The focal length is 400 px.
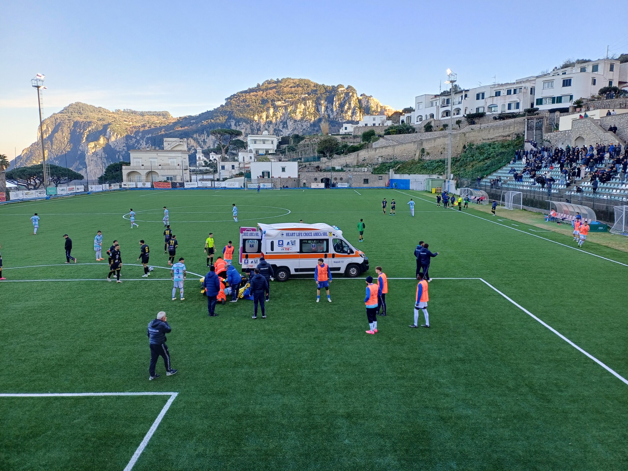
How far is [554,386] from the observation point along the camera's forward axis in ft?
28.8

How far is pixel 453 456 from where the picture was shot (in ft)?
21.7

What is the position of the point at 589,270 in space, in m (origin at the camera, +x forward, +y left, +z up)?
(18.39, -12.65, -1.62)

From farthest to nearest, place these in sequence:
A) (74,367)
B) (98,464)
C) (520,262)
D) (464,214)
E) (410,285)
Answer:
(464,214), (520,262), (410,285), (74,367), (98,464)

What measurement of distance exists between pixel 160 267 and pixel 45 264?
19.9 feet

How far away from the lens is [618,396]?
837cm

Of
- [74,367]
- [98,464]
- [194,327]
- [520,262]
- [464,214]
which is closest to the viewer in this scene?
[98,464]

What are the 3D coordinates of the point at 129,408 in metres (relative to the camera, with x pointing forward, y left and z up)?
(7.95, 3.66, -3.43)

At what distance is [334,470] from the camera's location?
6309 millimetres

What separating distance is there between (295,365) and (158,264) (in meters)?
12.5

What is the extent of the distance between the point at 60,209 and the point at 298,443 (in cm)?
4914

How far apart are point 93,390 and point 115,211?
38.5 m

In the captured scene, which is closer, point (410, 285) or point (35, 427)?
point (35, 427)

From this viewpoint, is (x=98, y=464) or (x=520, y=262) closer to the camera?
(x=98, y=464)

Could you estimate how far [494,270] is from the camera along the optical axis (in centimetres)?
1858

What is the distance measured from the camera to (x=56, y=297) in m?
14.8

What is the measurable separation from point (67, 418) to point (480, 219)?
115ft

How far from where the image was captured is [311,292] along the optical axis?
1538cm

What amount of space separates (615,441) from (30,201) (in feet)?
223

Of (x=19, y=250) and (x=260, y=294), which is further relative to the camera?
(x=19, y=250)

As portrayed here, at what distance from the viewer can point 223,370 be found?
944cm

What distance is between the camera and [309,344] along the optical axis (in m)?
10.8

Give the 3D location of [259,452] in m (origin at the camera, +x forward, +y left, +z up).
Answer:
(6.69, 0.92, -3.63)
